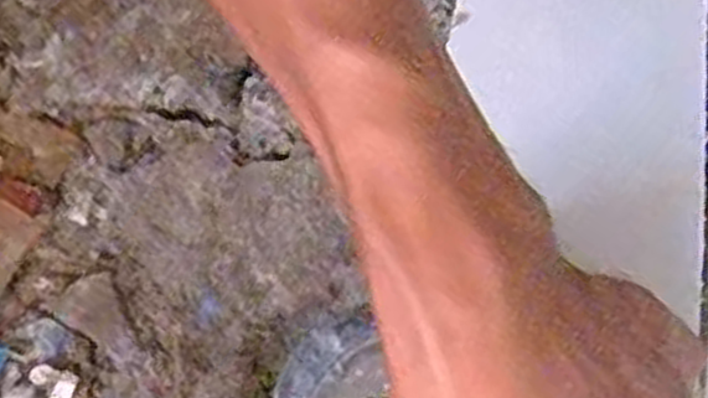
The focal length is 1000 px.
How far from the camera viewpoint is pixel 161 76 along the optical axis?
45.0 centimetres

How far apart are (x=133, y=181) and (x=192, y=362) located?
0.09 m

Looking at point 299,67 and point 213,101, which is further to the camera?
point 213,101

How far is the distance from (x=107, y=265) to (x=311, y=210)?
85mm

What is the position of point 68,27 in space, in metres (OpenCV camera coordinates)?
(-0.131, -0.079, 0.470)

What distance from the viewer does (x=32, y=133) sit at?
0.44m

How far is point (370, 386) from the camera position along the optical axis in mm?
253

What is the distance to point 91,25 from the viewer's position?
0.47m

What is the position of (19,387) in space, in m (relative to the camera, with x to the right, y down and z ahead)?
(-0.126, 0.071, 0.388)

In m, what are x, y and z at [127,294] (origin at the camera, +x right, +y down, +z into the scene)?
(-0.090, 0.038, 0.403)

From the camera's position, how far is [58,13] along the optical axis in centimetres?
47.7

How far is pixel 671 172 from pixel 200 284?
189 millimetres

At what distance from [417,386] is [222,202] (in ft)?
0.74

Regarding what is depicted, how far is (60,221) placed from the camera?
0.42 meters

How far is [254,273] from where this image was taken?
1.333 ft

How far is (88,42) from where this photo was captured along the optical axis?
466 millimetres

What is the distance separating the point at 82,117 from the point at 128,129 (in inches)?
0.91

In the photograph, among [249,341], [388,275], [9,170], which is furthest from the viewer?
[9,170]

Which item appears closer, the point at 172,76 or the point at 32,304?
the point at 32,304

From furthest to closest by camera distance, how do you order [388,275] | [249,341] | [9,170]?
1. [9,170]
2. [249,341]
3. [388,275]

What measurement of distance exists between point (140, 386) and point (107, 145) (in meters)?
0.11

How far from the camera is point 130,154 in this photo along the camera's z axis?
434 mm

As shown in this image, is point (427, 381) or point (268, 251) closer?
point (427, 381)
